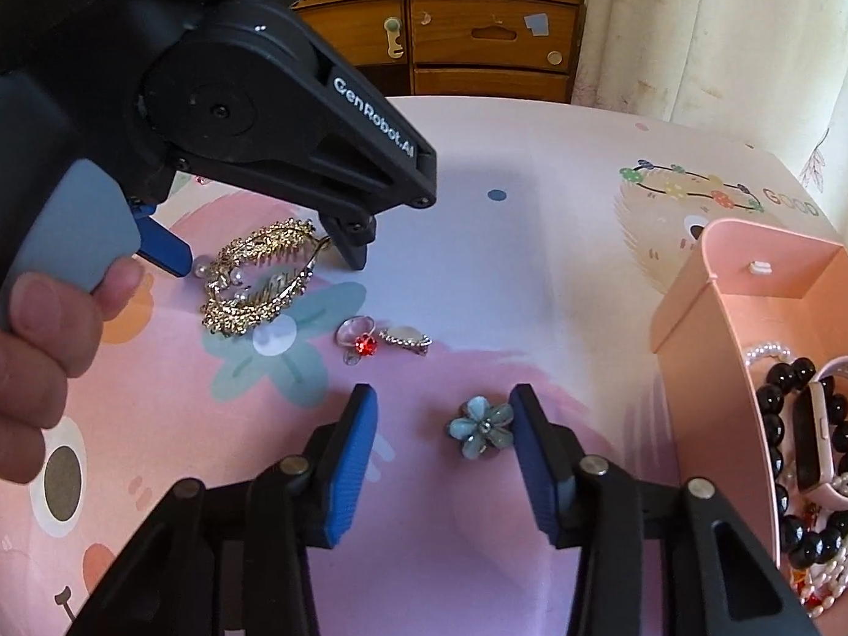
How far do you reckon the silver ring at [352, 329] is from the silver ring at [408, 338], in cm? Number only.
2.7
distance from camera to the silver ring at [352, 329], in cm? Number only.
14.8
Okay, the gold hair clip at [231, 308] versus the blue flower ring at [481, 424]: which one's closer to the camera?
blue flower ring
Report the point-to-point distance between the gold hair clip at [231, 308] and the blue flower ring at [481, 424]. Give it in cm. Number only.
11.9
